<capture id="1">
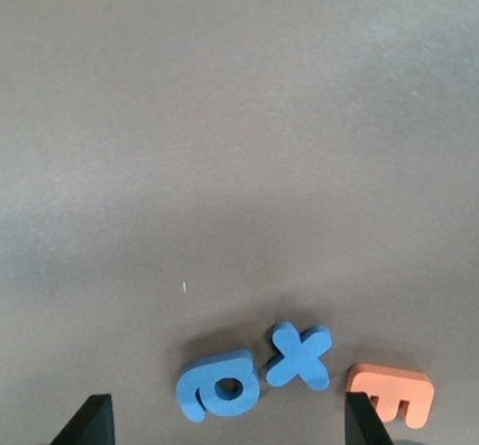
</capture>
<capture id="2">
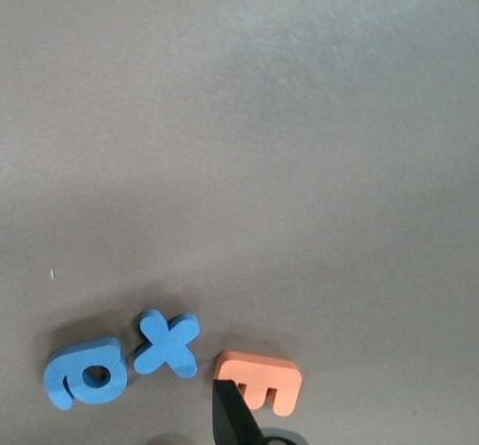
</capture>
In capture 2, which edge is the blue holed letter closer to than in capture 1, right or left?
left
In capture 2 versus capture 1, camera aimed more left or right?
right
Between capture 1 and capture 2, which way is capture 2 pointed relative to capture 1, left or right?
right
